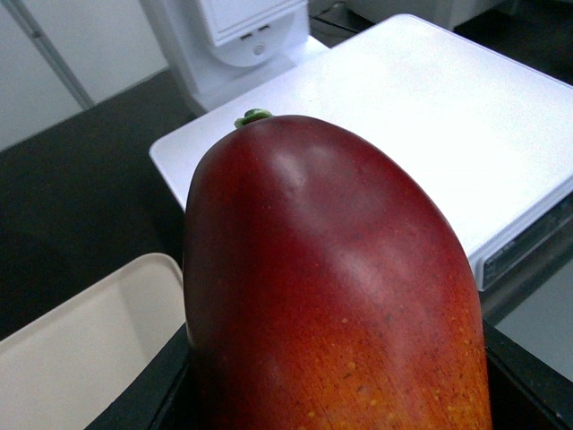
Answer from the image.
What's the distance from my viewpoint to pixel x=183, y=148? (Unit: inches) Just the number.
14.1
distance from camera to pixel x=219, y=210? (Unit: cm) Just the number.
7.3
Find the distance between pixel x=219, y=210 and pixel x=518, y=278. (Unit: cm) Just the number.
33.9
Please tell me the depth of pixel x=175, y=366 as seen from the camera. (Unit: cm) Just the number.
7.2
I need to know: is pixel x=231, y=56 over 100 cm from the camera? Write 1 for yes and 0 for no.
0
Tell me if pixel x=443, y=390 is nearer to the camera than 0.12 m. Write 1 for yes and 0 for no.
1
